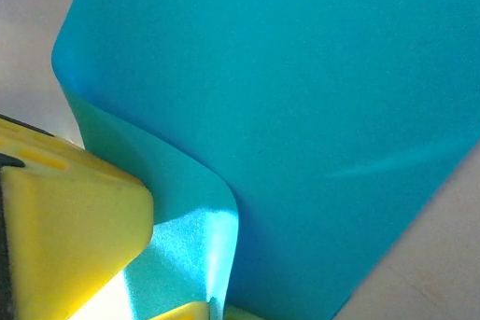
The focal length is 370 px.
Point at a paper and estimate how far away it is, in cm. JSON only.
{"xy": [327, 105], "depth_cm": 7.0}
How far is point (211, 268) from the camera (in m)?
0.089
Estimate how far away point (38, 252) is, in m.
0.064
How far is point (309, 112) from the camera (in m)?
0.072
